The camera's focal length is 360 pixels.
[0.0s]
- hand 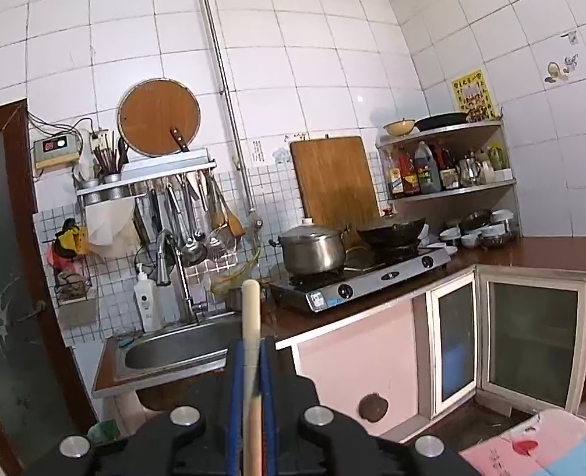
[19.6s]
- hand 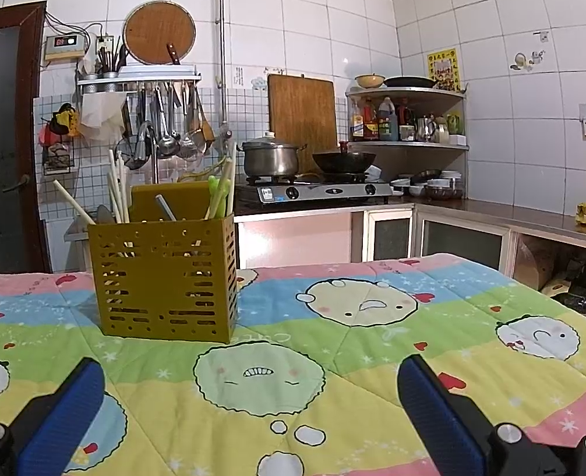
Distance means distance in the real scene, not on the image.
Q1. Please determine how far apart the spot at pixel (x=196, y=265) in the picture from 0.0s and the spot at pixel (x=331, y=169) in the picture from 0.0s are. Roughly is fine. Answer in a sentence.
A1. A straight line from the spot at pixel (x=196, y=265) in the picture from 0.0s to the spot at pixel (x=331, y=169) in the picture from 0.0s would be 83 centimeters long.

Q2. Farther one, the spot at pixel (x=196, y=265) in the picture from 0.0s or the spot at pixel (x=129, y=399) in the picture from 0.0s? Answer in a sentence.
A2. Comparing the spot at pixel (x=129, y=399) in the picture from 0.0s and the spot at pixel (x=196, y=265) in the picture from 0.0s, the more distant object is the spot at pixel (x=196, y=265) in the picture from 0.0s.

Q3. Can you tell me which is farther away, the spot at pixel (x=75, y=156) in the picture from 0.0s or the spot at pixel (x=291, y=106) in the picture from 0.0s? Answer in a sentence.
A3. Of the two, the spot at pixel (x=75, y=156) in the picture from 0.0s and the spot at pixel (x=291, y=106) in the picture from 0.0s, the farther is the spot at pixel (x=291, y=106) in the picture from 0.0s.

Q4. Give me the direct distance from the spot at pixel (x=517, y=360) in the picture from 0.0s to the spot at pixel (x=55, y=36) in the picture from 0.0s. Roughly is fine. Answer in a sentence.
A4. The distance of the spot at pixel (x=517, y=360) in the picture from 0.0s from the spot at pixel (x=55, y=36) in the picture from 0.0s is about 261 centimeters.

